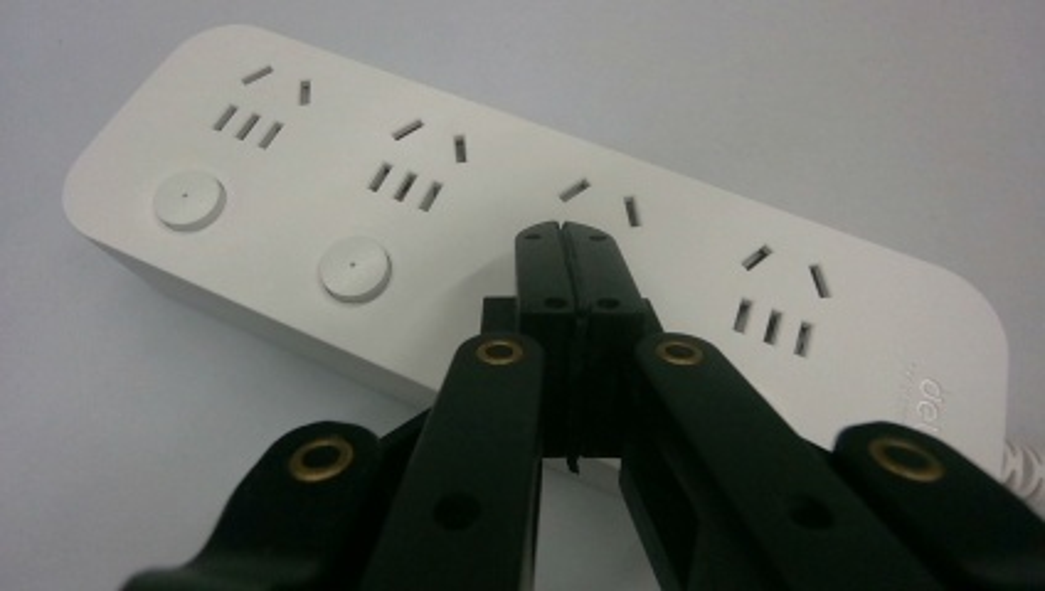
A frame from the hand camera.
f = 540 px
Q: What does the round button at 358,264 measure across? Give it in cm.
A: 1.4cm
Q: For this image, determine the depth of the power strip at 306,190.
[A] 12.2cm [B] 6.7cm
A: [A]
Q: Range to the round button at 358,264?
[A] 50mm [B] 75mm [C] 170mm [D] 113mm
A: [D]
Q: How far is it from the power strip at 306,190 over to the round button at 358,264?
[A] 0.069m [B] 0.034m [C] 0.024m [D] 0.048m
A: [C]
